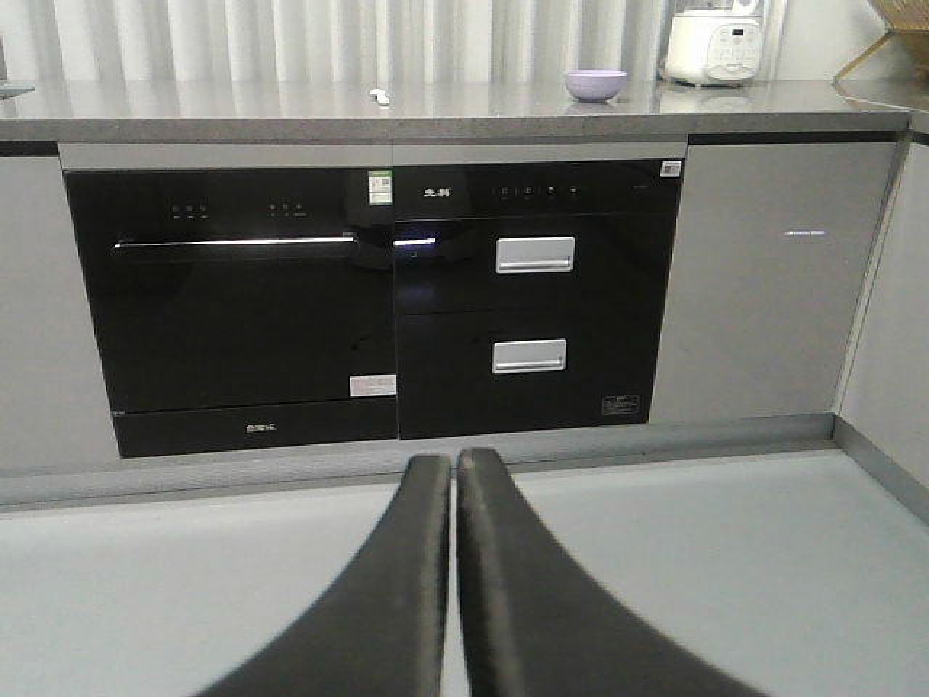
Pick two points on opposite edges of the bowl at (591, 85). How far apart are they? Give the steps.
Real size ≈ 12.2 cm
Endpoints: (565, 85), (621, 85)
Size in the image = 621 − 565 = 56 px
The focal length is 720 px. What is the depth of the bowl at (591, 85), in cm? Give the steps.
Distance = focal length × real size ÷ size in the image = 720 × 12.2 ÷ 56 = 156.9 cm
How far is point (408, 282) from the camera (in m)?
1.473
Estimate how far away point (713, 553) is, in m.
1.486
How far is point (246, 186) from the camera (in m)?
1.333
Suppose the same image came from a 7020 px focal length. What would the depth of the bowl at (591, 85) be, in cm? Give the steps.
Distance = focal length × real size ÷ size in the image = 7020 × 12.2 ÷ 56 = 1529.4 cm
